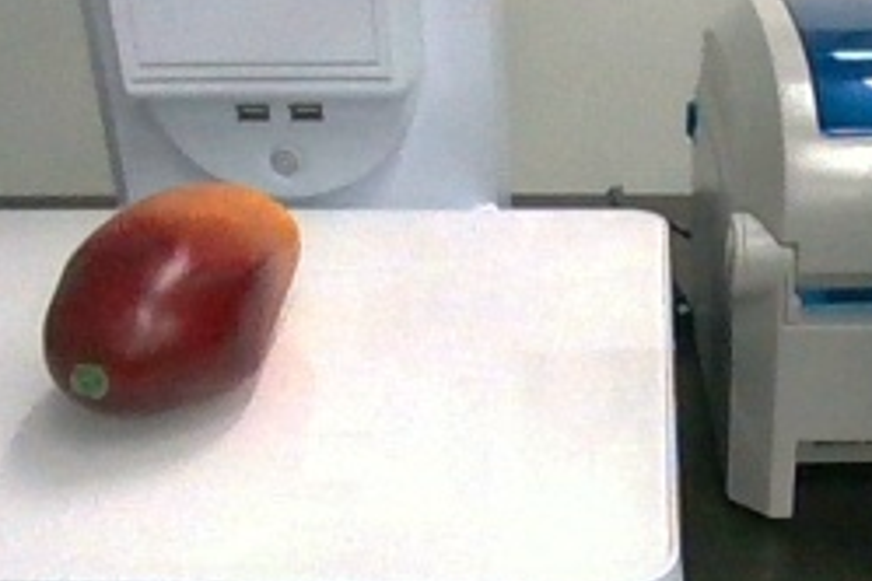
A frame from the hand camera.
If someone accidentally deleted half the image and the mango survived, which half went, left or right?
right
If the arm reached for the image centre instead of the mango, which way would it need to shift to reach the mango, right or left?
left
